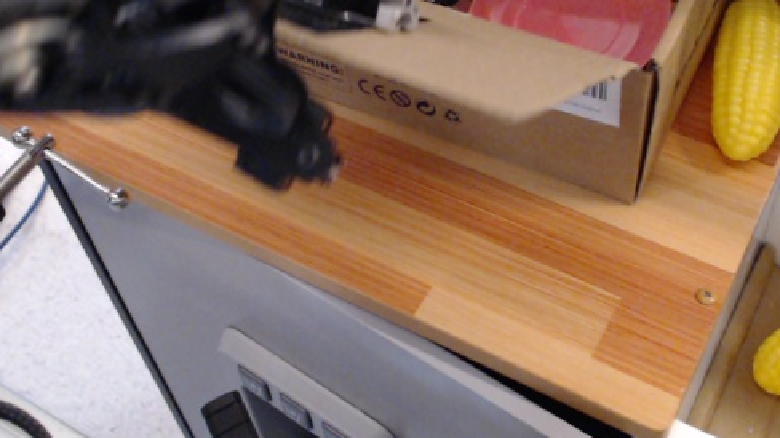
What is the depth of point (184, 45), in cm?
18.6
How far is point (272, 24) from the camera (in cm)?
26.7
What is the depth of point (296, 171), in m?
0.262
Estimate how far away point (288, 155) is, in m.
0.263
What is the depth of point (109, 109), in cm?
19.8
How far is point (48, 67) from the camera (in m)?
0.160
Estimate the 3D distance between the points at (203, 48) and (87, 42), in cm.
3.3
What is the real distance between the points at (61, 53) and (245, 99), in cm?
11.0
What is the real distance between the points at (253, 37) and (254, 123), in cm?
6.4
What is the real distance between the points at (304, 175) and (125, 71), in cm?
8.9
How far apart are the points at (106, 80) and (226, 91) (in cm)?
7.7
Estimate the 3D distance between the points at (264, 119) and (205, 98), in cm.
1.7
